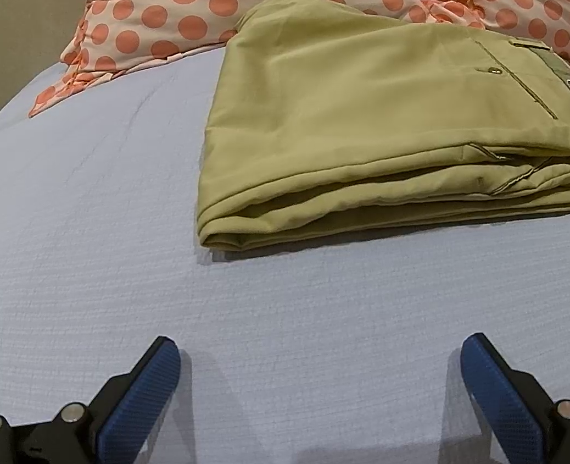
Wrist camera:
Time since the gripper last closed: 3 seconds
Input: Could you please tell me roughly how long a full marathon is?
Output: A full marathon is about 42.2 kilometres long.
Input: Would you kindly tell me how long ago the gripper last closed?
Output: The gripper last closed 3 seconds ago.
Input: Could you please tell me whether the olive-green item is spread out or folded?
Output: Folded up
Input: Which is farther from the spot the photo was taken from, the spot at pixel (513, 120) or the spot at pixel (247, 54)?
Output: the spot at pixel (247, 54)
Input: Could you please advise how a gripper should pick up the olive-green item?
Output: Please pinch several layers together at an edge and lift slowly so that it keeps its shape.
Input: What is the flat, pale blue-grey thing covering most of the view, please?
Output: A bed sheet or similar cloth
